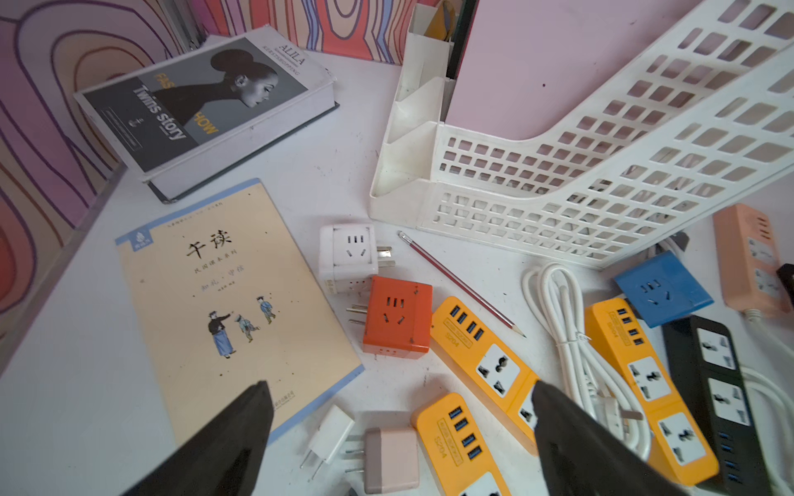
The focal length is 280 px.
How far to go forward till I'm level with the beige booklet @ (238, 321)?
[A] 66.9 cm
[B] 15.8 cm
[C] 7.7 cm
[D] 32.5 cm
[B]
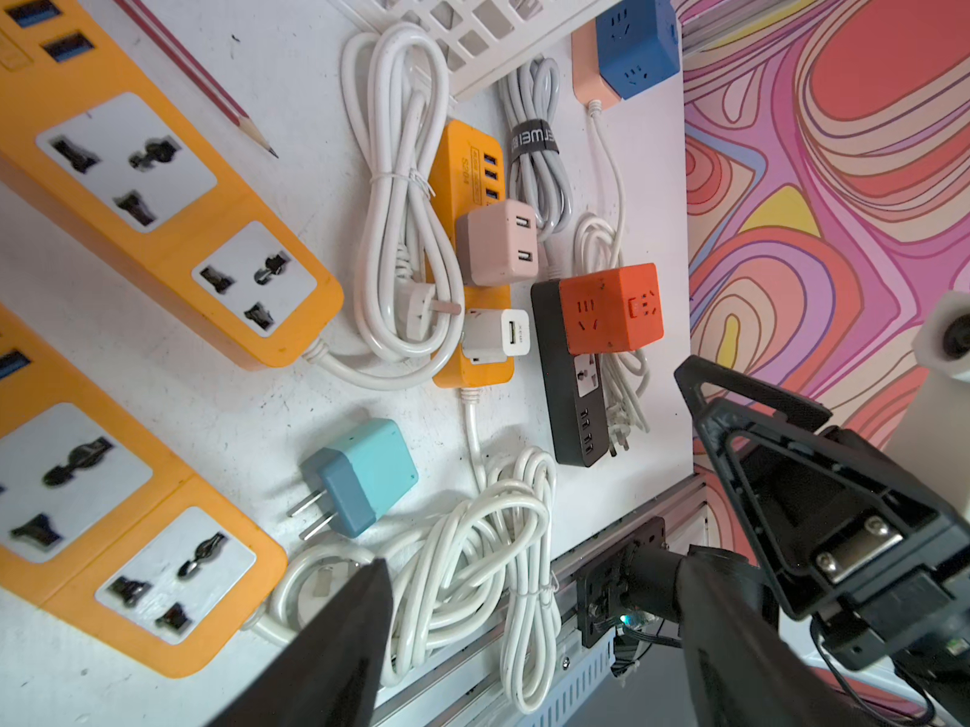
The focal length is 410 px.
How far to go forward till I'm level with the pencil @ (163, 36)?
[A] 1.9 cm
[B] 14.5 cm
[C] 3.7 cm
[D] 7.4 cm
[B]
